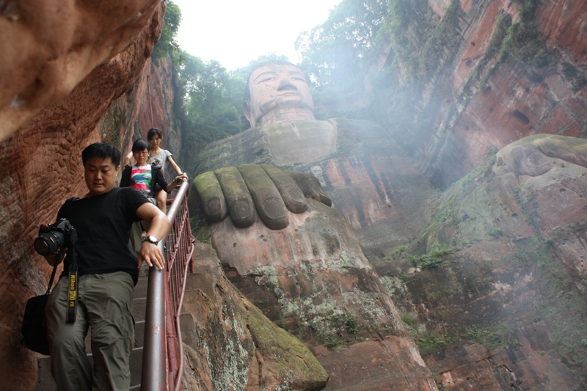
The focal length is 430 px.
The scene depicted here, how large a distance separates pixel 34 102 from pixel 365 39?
1104 inches

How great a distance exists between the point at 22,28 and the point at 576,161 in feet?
35.8

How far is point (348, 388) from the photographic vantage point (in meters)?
6.20

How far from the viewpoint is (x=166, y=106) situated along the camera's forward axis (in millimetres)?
16125

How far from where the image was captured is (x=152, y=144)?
4.79 meters

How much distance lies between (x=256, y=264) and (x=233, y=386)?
4.65m

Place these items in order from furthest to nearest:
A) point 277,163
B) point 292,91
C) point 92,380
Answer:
point 292,91
point 277,163
point 92,380

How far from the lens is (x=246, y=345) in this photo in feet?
13.8

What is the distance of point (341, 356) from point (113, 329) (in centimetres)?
528

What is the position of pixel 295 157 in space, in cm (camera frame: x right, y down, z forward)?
(7, -154, 1747)

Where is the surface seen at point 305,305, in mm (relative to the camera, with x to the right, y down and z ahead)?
(211, 1922, 7578)

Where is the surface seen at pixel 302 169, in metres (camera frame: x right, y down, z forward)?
(0.36, -1.00, 16.88)

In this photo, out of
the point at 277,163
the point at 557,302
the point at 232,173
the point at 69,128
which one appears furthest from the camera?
the point at 277,163

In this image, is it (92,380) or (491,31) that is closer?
(92,380)

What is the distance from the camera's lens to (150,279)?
2430 mm

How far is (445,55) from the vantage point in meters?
17.0

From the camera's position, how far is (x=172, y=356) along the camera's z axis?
2447mm

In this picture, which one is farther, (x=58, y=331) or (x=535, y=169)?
(x=535, y=169)

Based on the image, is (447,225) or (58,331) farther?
(447,225)

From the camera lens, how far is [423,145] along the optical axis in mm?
18906

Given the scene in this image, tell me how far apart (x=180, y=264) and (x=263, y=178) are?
22.2 feet

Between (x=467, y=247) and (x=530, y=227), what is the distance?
4.73 feet

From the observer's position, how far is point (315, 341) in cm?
704
